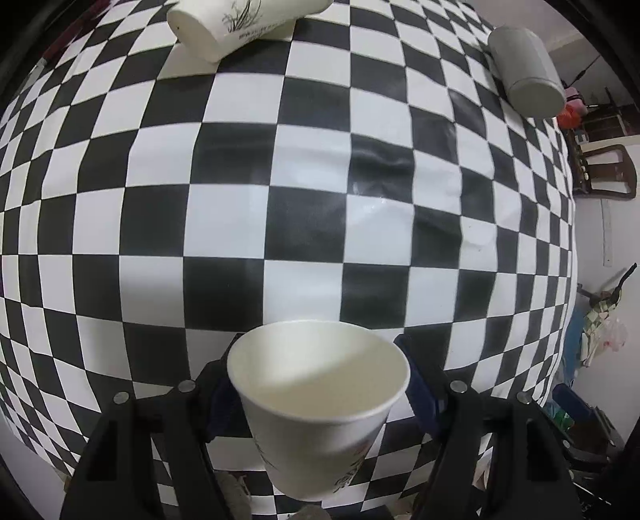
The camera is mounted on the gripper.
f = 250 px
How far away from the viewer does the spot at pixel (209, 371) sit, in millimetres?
83 millimetres
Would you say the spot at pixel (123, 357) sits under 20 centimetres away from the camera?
Yes
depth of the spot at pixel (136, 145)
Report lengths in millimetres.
100 millimetres
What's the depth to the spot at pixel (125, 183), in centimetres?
10.1 centimetres
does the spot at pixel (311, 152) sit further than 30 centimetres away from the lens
No
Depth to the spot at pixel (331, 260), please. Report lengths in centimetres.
13.4 centimetres
